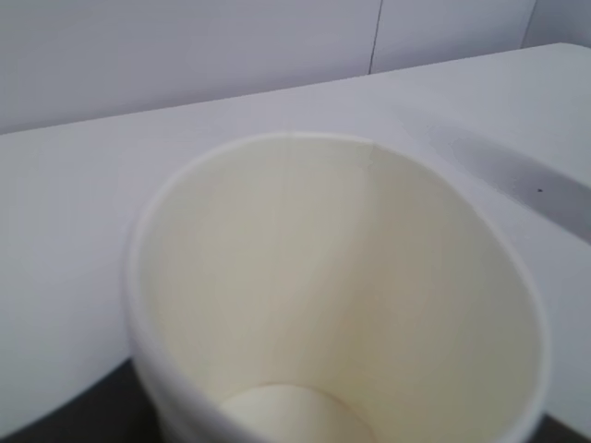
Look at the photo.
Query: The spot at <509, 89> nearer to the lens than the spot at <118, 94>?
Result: nope
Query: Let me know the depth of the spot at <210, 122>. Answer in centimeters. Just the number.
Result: 32.3
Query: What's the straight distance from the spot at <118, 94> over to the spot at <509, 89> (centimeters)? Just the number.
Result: 35.9
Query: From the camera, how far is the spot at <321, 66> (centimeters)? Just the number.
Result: 42.4
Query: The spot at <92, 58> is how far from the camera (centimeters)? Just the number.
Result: 30.1
